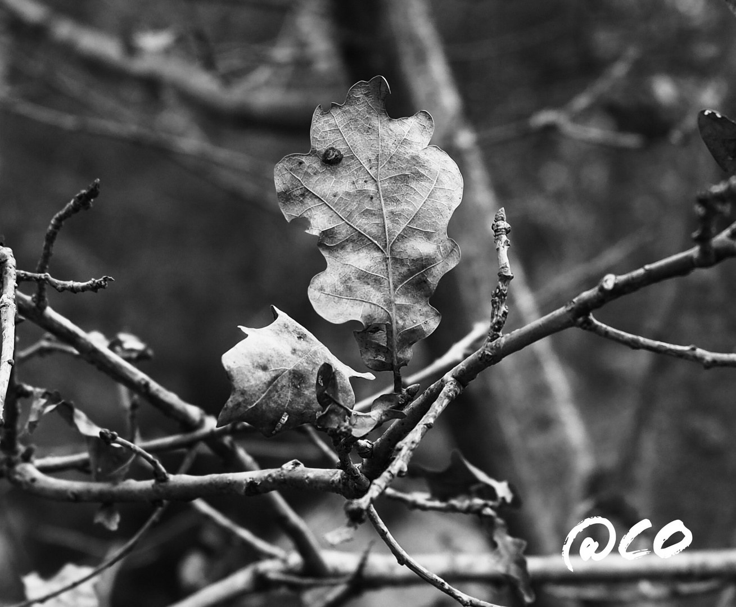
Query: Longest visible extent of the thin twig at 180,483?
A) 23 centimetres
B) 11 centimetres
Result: B
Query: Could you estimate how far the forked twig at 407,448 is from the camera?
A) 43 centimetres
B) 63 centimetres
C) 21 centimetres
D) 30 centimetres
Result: D
